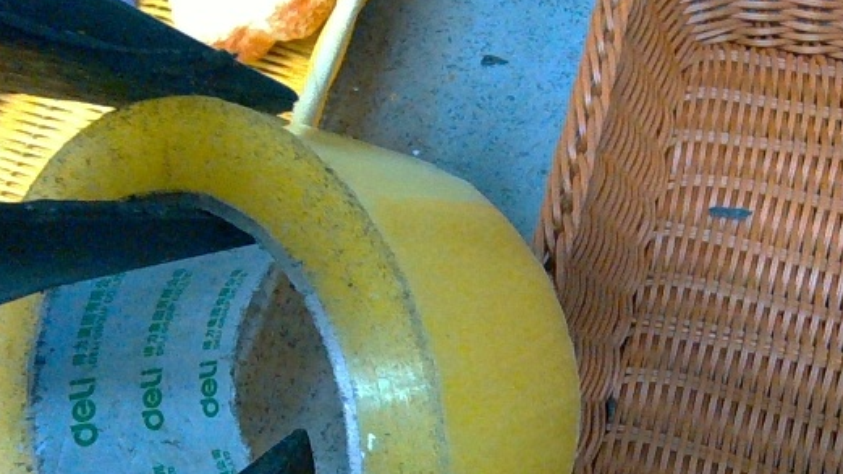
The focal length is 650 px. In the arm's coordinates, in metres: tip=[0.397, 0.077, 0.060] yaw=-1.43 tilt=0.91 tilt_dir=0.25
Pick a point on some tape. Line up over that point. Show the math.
Tape: pixel (450, 325)
Spot straight below the gripper: (569, 456)
Offset right in the image ~ -0.014 m
Offset up in the image ~ 0.013 m
Image right, in the arm's axes = (cos(yaw), sin(yaw)) = (cos(-1.43), sin(-1.43)) = (0.140, -0.990)
Image up, in the arm's axes = (-sin(yaw), cos(yaw)) = (0.990, 0.140)
Move = offset right * image right + offset up * image up = -0.014 * (0.140, -0.990) + 0.013 * (0.990, 0.140) = (0.011, 0.016) m
Target = tip + move = (0.397, 0.077) + (0.011, 0.016) = (0.408, 0.093) m
Length of the move = sqrt(0.011**2 + 0.016**2) = 0.019 m
Lined up to begin with (within 0.02 m)? 0.019 < 0.02, so yes
